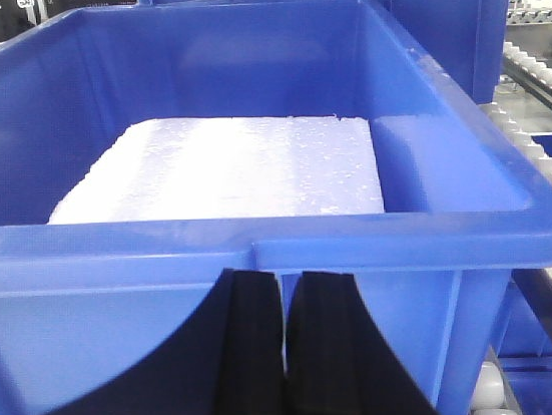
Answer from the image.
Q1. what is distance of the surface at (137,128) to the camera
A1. 51.4 cm

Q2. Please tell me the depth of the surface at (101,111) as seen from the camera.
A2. 55.9 cm

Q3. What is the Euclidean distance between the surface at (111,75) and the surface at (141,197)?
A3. 26.3 cm

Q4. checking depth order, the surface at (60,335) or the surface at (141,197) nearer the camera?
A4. the surface at (60,335)

